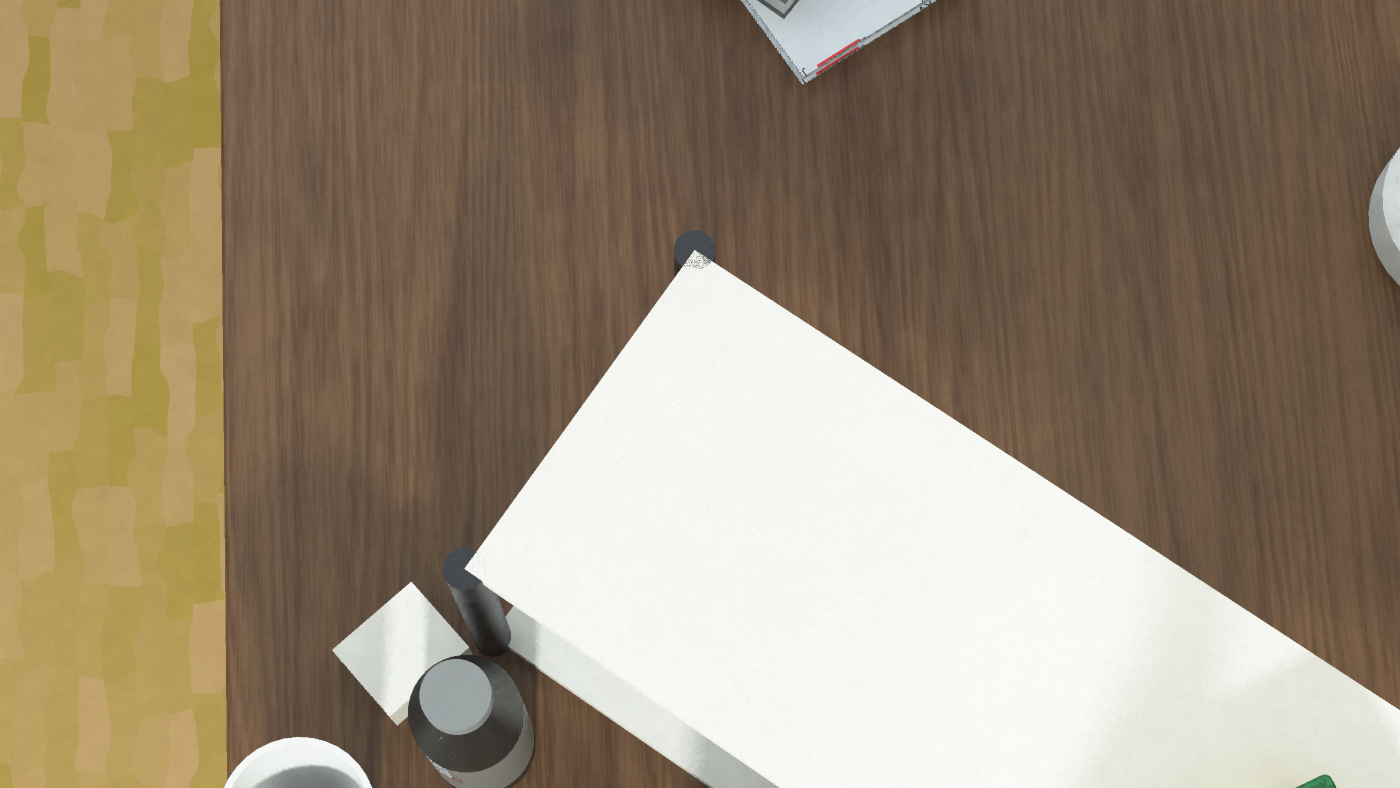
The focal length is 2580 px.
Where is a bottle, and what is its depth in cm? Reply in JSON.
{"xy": [472, 723], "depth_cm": 107.0}
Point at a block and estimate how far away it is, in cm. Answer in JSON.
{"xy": [399, 649], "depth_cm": 120.4}
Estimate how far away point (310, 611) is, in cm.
124.0
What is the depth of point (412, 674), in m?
1.201
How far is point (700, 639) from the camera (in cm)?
106.6
